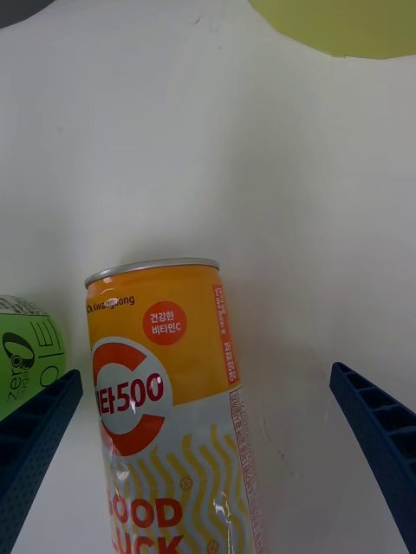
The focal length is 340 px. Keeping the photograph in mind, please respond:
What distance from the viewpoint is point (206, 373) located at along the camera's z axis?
0.354 feet

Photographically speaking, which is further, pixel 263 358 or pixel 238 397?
pixel 263 358

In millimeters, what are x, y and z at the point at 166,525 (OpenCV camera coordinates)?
(-12, 72, 97)

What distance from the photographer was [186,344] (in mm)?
107

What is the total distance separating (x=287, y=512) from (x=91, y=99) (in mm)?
221

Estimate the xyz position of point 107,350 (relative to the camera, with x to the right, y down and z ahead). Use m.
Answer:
(-0.032, 0.023, 0.109)

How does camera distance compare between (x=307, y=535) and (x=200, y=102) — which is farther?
(x=200, y=102)

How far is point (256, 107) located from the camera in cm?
16.8

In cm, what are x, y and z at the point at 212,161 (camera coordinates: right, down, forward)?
(0.3, -5.8, 16.8)

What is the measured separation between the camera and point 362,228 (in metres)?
0.154

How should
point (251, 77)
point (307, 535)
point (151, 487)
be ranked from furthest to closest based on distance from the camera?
point (251, 77)
point (307, 535)
point (151, 487)

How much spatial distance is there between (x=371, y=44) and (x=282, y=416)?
176 millimetres

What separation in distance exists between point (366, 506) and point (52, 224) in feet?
0.632

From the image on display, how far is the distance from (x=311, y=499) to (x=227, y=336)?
0.084 m

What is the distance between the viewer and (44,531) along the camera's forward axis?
6.04 inches

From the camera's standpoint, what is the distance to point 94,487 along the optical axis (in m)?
0.153

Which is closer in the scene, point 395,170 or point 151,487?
point 151,487

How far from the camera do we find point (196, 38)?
0.178m

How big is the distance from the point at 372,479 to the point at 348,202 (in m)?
0.120

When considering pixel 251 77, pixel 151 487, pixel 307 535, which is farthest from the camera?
pixel 251 77

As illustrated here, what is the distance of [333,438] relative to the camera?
0.472 feet

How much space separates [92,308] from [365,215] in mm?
124

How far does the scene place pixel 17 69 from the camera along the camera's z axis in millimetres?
190
